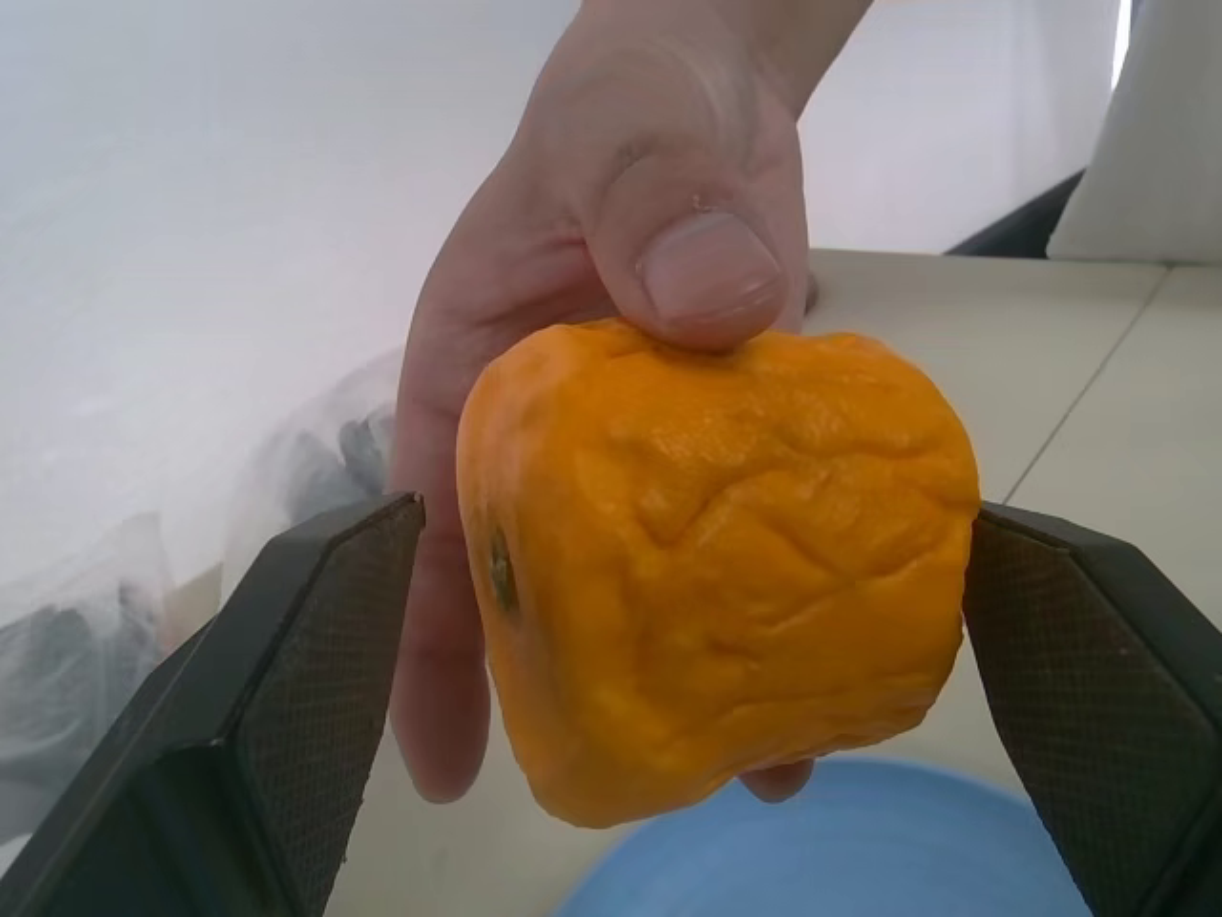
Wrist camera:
Question: Hey, how wide's the fruit at (716, 583)? Tell me briefly.
Answer: It measures about 0.063 m.

Question: What's the distance to the fruit at (716, 583) from the camera position? Tell me briefly.
Answer: It's 0.075 m away.

